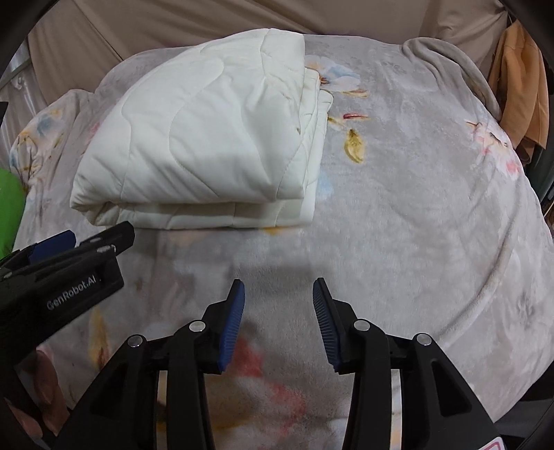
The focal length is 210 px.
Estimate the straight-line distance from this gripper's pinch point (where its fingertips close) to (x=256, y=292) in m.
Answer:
0.047

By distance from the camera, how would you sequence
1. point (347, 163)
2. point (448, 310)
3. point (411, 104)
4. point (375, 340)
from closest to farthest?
1. point (375, 340)
2. point (448, 310)
3. point (347, 163)
4. point (411, 104)

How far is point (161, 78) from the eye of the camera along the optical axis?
14.4cm

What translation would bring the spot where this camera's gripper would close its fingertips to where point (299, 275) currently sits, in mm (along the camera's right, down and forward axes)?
(16, -2, 47)

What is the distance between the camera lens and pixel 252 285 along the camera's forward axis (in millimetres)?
173

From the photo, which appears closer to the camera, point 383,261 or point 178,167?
point 178,167

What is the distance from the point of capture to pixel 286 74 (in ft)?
0.493

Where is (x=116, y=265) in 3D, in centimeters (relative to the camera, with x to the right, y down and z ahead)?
(-6.8, 1.3, 7.1)

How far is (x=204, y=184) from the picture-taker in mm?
131

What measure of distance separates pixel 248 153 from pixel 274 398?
0.174 meters

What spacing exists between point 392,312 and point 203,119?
0.687 feet

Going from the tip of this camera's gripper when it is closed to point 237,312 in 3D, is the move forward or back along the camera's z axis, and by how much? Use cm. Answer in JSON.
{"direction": "back", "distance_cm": 2.9}

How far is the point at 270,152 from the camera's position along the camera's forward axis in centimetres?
12.2

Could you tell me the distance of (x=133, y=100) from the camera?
0.454 ft

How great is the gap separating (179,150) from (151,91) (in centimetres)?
9.0

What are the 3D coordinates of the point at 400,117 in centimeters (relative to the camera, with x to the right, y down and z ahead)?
(20.4, -19.4, 27.9)

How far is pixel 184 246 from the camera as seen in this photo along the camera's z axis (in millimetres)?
191

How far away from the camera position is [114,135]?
0.420 ft

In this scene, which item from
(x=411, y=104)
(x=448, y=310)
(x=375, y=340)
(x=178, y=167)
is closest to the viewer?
(x=375, y=340)

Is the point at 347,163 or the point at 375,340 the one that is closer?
the point at 375,340

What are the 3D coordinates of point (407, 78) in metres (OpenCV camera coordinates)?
(0.298, -0.359, 0.333)

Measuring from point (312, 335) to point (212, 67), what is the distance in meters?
0.241

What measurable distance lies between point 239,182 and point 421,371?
132 millimetres

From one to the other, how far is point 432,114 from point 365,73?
16.3 centimetres

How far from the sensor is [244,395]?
129 mm

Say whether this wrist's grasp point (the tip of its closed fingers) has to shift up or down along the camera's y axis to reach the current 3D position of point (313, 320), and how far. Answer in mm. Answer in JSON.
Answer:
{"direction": "down", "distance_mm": 31}
